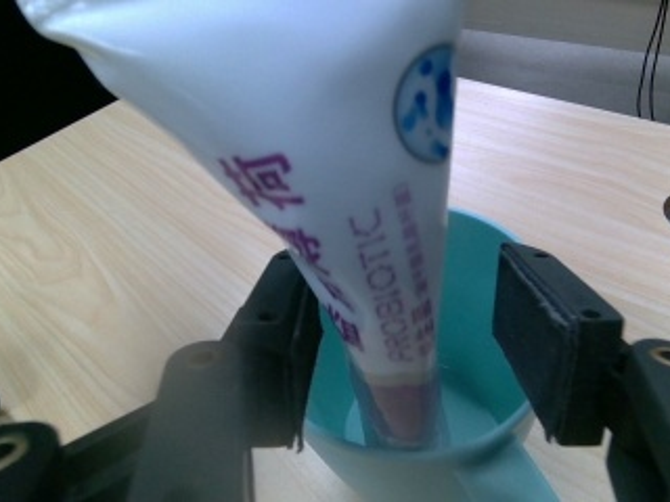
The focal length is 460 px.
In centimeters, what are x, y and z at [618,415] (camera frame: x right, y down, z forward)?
(4.3, 2.5, 6.6)

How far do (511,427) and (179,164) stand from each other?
373 millimetres

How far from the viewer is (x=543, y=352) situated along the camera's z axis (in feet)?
0.248

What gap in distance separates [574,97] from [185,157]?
142.7cm

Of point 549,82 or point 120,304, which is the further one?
point 549,82

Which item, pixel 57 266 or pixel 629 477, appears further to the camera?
pixel 57 266

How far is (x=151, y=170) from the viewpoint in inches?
16.17

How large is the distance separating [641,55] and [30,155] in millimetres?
1411

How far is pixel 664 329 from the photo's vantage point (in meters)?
0.211

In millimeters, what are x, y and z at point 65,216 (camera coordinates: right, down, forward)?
(-219, -28, 387)

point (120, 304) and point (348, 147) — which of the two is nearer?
point (348, 147)

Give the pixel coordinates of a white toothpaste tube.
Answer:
(333, 166)

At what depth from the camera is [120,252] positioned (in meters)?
0.339

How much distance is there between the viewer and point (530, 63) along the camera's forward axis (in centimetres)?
148.1

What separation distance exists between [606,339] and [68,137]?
548 millimetres

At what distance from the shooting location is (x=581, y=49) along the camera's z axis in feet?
4.282

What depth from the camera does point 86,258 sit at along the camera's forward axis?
1.122 feet

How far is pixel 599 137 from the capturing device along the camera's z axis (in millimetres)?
319
